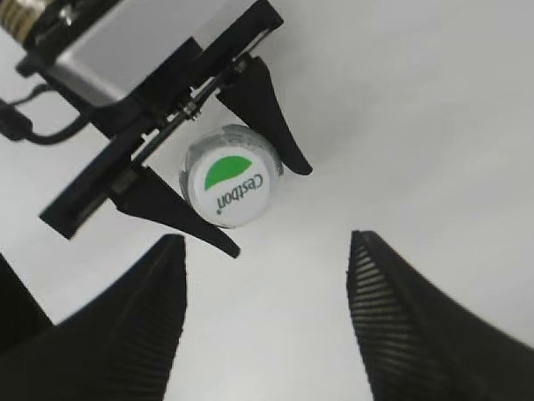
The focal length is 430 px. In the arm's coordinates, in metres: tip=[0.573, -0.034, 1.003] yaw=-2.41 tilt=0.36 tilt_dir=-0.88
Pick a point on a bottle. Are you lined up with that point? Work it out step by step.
Bottle: pixel (232, 171)
Spot straight below the gripper: (260, 185)
Offset right in the picture: about -0.014 m
Offset up in the picture: about 0.023 m
Picture right, in the arm's axes = (cos(yaw), sin(yaw)) = (cos(-2.41), sin(-2.41)) = (-0.744, -0.668)
Picture up, in the arm's axes = (-sin(yaw), cos(yaw)) = (0.668, -0.744)
Move = offset right * picture right + offset up * picture up = -0.014 * (-0.744, -0.668) + 0.023 * (0.668, -0.744) = (0.026, -0.008) m
Target = tip + move = (0.573, -0.034) + (0.026, -0.008) = (0.599, -0.042) m
Distance to move = sqrt(0.026^2 + (-0.008)^2) = 0.027 m
Lined up (within 0.02 m)? 0.027 >= 0.02, so no
